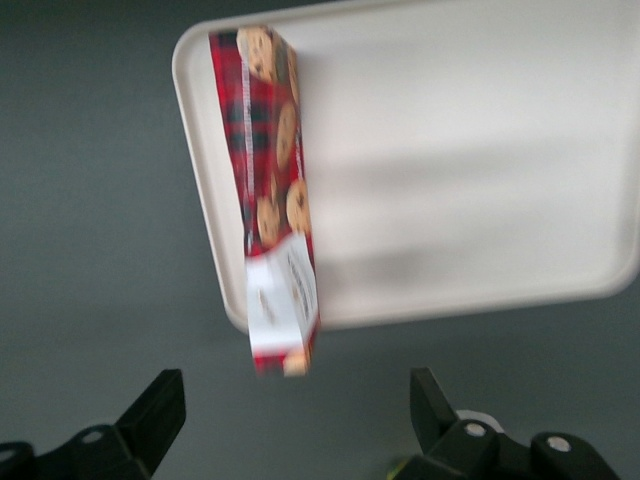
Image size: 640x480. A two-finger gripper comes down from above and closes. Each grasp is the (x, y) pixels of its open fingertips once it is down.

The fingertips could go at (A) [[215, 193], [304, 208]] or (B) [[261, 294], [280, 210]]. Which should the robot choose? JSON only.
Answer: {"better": "A", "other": "too_narrow"}

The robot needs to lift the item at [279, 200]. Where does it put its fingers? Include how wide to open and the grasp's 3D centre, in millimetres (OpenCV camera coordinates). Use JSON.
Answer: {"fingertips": [[225, 250], [316, 256]], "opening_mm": 68, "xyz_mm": [-39, 6, 290]}

